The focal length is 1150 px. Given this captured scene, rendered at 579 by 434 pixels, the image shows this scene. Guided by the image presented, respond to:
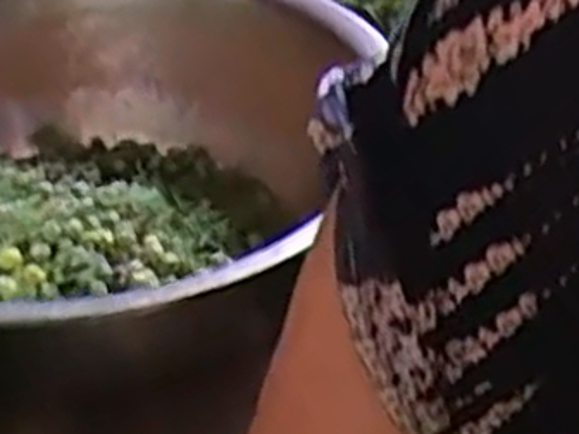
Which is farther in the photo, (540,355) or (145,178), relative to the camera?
(145,178)

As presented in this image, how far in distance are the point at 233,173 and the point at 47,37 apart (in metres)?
0.191

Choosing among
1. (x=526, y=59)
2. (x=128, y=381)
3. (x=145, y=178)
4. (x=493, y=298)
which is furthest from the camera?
(x=145, y=178)

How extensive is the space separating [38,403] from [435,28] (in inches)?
15.20

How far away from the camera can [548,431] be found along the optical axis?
0.432 meters

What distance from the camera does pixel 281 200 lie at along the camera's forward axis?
2.946 feet

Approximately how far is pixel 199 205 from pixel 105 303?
264 mm

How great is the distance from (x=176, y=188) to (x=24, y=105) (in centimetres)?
16.3

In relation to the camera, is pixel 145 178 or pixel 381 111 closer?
pixel 381 111

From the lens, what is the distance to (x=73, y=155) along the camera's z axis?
932 millimetres

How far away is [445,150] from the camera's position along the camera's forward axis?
0.393 metres

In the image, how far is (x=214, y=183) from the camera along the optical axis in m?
0.918

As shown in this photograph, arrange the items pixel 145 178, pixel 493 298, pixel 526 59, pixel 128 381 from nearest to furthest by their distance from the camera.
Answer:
pixel 526 59 → pixel 493 298 → pixel 128 381 → pixel 145 178

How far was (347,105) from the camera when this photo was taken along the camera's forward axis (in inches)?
16.20

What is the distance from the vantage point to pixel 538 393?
0.419m

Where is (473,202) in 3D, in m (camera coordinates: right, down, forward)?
(0.062, -0.005, 0.398)

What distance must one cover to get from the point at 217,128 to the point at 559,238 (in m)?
0.603

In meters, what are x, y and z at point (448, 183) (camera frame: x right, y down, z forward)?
(0.054, -0.011, 0.397)

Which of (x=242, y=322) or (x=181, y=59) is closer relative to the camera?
(x=242, y=322)

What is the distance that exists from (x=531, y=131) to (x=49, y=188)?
0.511m

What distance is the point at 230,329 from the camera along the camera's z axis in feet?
2.319

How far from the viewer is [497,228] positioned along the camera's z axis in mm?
397

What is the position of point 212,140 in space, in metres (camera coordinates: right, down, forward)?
(-0.064, -0.064, 0.960)
